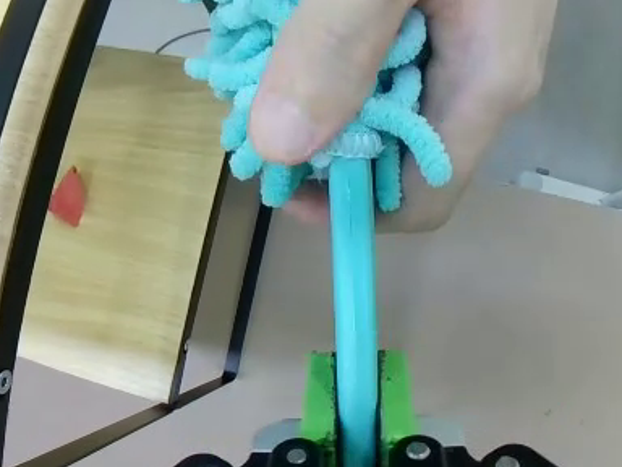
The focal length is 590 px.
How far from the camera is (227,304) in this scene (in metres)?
0.48

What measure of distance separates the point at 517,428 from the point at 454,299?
0.12 metres

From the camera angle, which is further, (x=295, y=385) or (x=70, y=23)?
(x=295, y=385)

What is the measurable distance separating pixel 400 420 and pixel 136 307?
23.4 centimetres

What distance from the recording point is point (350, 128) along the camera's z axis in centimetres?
13.0

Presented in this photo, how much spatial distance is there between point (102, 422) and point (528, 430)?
36.6 cm

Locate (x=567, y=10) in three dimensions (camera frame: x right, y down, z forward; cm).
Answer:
(67.5, -58.3, 135.6)

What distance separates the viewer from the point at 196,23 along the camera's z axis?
4.693 feet

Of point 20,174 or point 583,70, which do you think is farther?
point 583,70

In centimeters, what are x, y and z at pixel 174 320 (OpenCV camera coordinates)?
(-7.6, 4.8, 31.6)

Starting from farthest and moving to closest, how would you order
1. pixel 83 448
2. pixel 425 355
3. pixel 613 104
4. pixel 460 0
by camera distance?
1. pixel 613 104
2. pixel 425 355
3. pixel 83 448
4. pixel 460 0

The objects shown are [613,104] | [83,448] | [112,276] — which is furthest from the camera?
[613,104]

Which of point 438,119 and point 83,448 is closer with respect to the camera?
point 438,119

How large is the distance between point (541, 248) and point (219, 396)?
29.5 cm

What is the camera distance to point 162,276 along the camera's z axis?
0.32 metres

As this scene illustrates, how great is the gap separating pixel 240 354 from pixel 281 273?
7.5cm

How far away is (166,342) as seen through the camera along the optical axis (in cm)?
31.5

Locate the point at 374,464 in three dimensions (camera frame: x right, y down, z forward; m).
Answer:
(0.014, 0.052, 0.124)

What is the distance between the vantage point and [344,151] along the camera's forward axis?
0.13 meters

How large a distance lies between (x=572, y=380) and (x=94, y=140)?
1.342 feet

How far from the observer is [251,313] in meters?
0.47

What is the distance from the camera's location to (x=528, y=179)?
51.08 inches

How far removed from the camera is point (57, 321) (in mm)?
322
